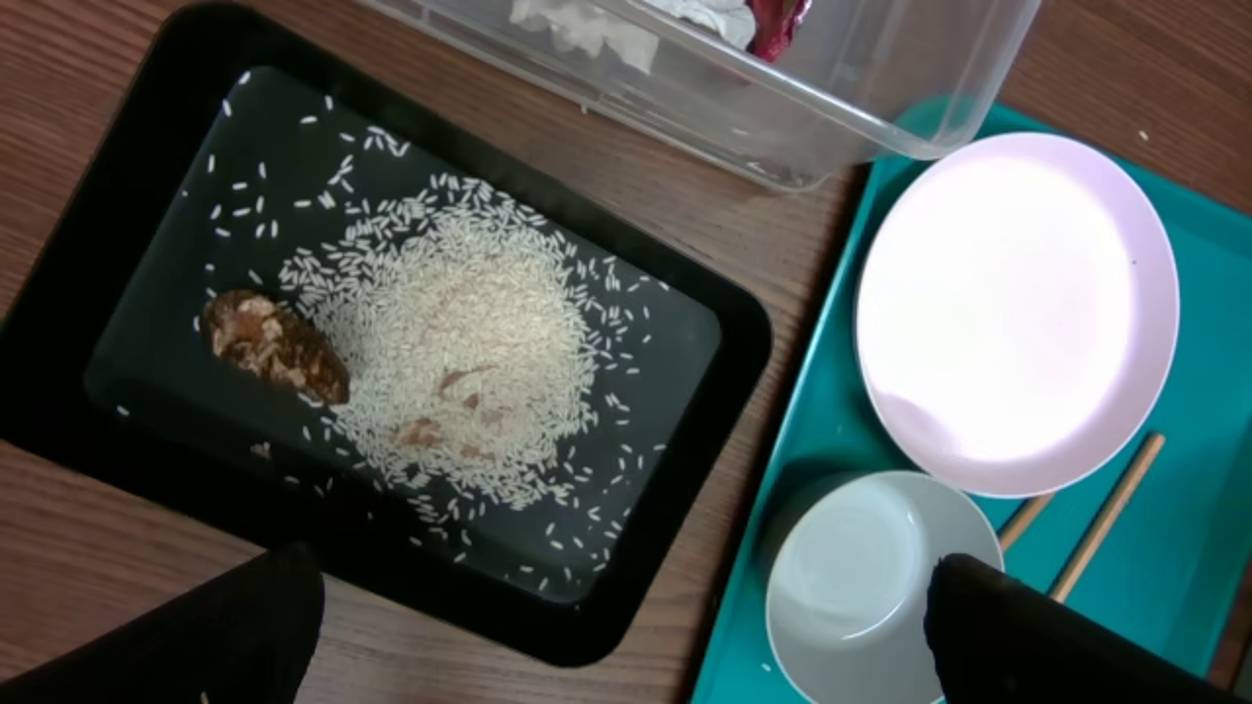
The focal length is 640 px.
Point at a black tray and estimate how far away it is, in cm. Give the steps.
Pixel: (102, 349)
Edges: (75, 196), (681, 520)
Size in the image = √((681 - 75)² + (520 - 196)²) = 687 px
Actual size ≈ 27.0 cm
Depth = focal length · actual size / size in the image = 640 · 27.0 / 687 = 25.2 cm
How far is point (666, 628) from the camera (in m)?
0.327
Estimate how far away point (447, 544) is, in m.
0.302
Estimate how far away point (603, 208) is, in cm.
27.3
